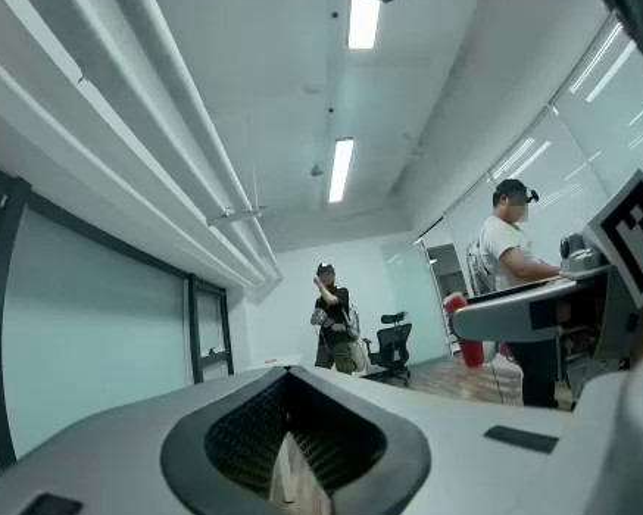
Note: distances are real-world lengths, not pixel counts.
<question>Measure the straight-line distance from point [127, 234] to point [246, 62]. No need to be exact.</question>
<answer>179cm.</answer>
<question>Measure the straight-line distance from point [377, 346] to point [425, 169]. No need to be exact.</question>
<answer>317cm.</answer>
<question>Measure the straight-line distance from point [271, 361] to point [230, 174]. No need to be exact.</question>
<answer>232cm.</answer>
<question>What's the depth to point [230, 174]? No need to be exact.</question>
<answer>115cm.</answer>
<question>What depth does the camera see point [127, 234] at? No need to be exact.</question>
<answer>104cm.</answer>
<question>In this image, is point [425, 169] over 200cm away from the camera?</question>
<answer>Yes.</answer>
